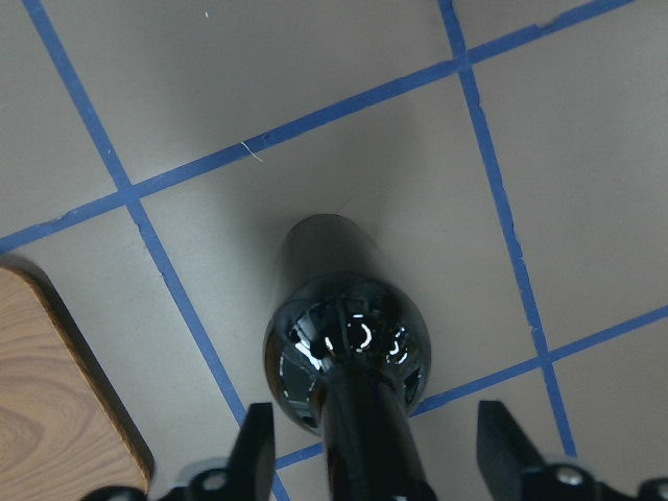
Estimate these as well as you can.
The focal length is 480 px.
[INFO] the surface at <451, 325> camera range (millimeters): 375
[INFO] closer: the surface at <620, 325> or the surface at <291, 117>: surface at <291, 117>
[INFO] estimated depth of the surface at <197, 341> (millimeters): 360
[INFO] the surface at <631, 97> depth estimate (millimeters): 341
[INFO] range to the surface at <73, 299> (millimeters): 343
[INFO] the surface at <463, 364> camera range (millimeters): 386
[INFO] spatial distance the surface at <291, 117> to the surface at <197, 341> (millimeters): 177
